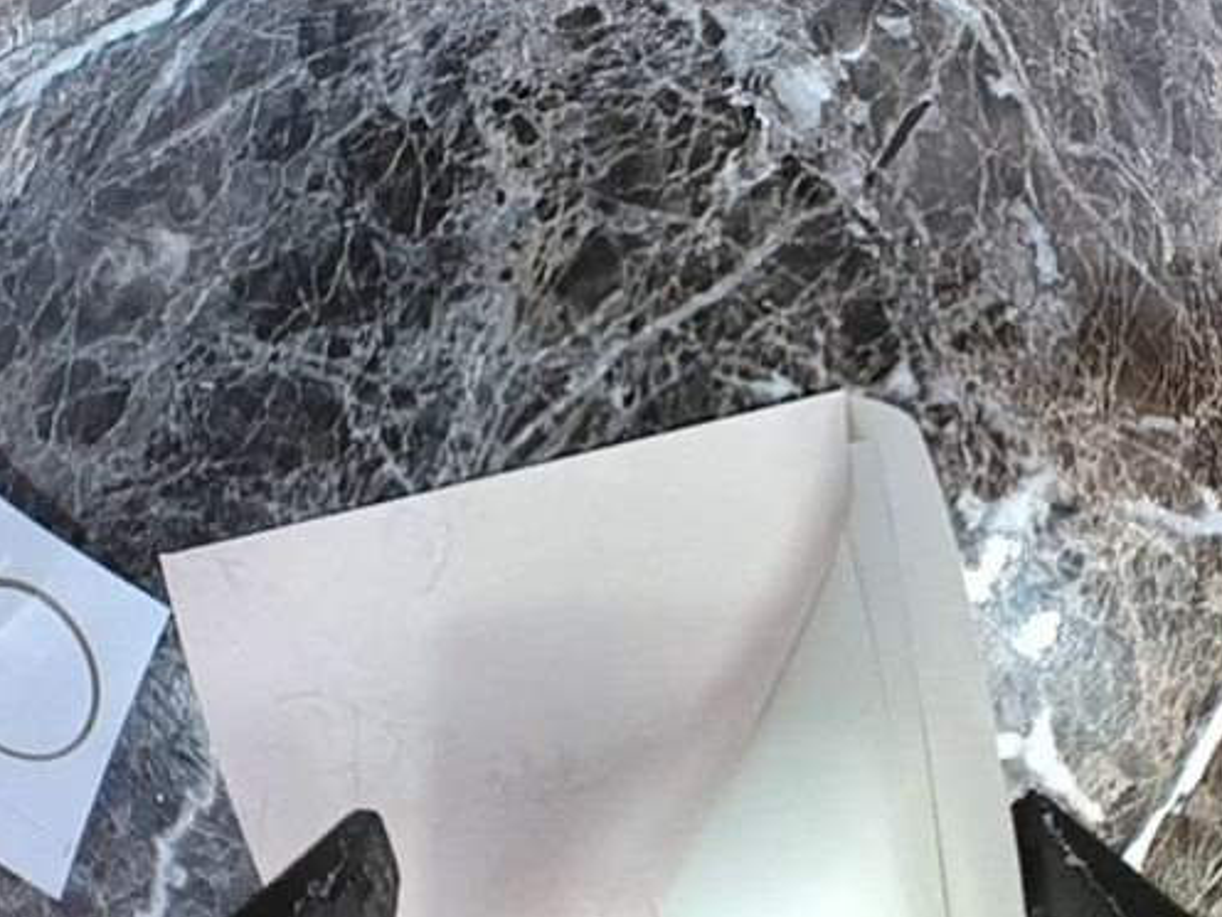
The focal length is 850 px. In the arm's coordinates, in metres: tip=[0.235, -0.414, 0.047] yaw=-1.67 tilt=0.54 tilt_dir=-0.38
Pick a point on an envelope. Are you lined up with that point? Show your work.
Envelope: pixel (649, 693)
Spot straight below the gripper: (667, 778)
Offset right in the picture ≈ -0.002 m
Offset up in the picture ≈ 0.014 m
Picture right, in the arm's axes = (cos(yaw), sin(yaw)) = (cos(-1.67), sin(-1.67)) = (-0.099, -0.995)
Picture up, in the arm's axes = (-sin(yaw), cos(yaw)) = (0.995, -0.099)
Move = offset right * picture right + offset up * picture up = -0.002 * (-0.099, -0.995) + 0.014 * (0.995, -0.099) = (0.014, 0.001) m
New position = tip + move = (0.235, -0.414) + (0.014, 0.001) = (0.249, -0.413) m
Distance to move = sqrt(0.014^2 + 0.001^2) = 0.014 m
Lined up (within 0.02 m)? 0.014 < 0.02, so yes
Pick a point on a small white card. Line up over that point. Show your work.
Small white card: pixel (25, 686)
Spot straight below the gripper: (667, 778)
Offset right in the picture ≈ -0.109 m
Offset up in the picture ≈ 0.011 m
Picture right, in the arm's axes = (cos(yaw), sin(yaw)) = (cos(-1.67), sin(-1.67)) = (-0.099, -0.995)
Picture up, in the arm's axes = (-sin(yaw), cos(yaw)) = (0.995, -0.099)
Move = offset right * picture right + offset up * picture up = -0.109 * (-0.099, -0.995) + 0.011 * (0.995, -0.099) = (0.022, 0.107) m
New position = tip + move = (0.235, -0.414) + (0.022, 0.107) = (0.257, -0.307) m
Distance to move = sqrt(0.022^2 + 0.107^2) = 0.109 m
Lined up already (within 0.02 m)? 0.109 >= 0.02, so no
